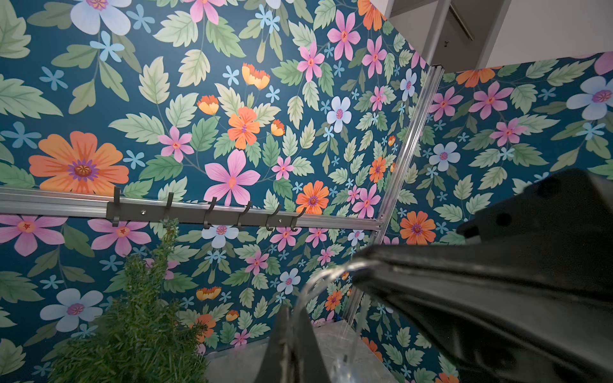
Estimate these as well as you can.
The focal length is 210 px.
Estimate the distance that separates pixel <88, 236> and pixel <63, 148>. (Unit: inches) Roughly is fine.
about 6 inches
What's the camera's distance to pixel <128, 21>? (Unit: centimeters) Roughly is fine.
about 34 centimeters
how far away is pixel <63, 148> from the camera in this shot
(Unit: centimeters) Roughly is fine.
about 35 centimeters
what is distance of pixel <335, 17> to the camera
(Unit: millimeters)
about 498 millimeters
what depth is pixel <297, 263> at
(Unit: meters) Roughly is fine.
about 0.70 meters
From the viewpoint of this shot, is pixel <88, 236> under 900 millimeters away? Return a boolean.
true
